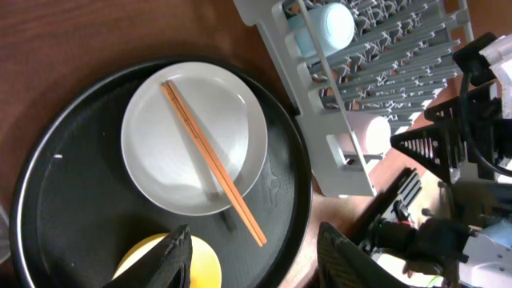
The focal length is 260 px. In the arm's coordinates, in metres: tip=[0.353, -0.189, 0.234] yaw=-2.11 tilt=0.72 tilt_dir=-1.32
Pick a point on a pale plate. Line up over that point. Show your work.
Pale plate: at (171, 174)
Spot straight below the gripper: (147, 178)
Error right in the picture ≈ 0.030 m
Error up in the picture ≈ 0.003 m
Picture right, in the arm's axes = (cos(yaw), sin(yaw)) = (cos(-2.11), sin(-2.11)) = (-0.513, -0.858)
Picture up, in the arm's axes = (-sin(yaw), cos(yaw)) = (0.858, -0.513)
Move = error right × picture right + error up × picture up = 0.030 × (-0.513, -0.858) + 0.003 × (0.858, -0.513) = (-0.013, -0.027) m
Goal = tip + move = (0.353, -0.189) + (-0.013, -0.027) = (0.340, -0.216) m
Length of the move = √((-0.013)² + (-0.027)²) = 0.030 m
Lined up before moving (within 0.02 m)? 0.030 ≥ 0.02, so no
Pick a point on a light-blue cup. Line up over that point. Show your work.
Light-blue cup: at (331, 16)
Spot straight below the gripper: (147, 178)
Error right in the picture ≈ 0.196 m
Error up in the picture ≈ 0.202 m
Picture right, in the arm's axes = (cos(yaw), sin(yaw)) = (cos(-2.11), sin(-2.11)) = (-0.513, -0.858)
Picture up, in the arm's axes = (-sin(yaw), cos(yaw)) = (0.858, -0.513)
Move = error right × picture right + error up × picture up = 0.196 × (-0.513, -0.858) + 0.202 × (0.858, -0.513) = (0.073, -0.272) m
Goal = tip + move = (0.353, -0.189) + (0.073, -0.272) = (0.426, -0.461) m
Length of the move = √(0.073² + (-0.272)²) = 0.282 m
Lined up before moving (within 0.02 m)? 0.282 ≥ 0.02, so no
